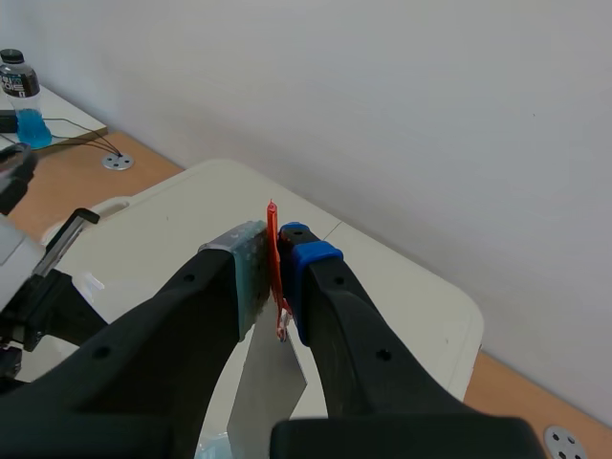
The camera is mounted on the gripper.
**Is it more than 0.4 meters from the camera to the surface at 183,200?**
yes

**is the surface at 536,259 nearer to camera compared to the surface at 101,349**
no

**checking depth order, the surface at 116,221 or the surface at 299,74 nearer the camera?**
I'd say the surface at 116,221.

**In this picture, how far from the camera is the surface at 101,40?**
I'd say 0.915 meters.

**How far does the camera sit from the surface at 447,251?**
Estimated at 0.729 meters.

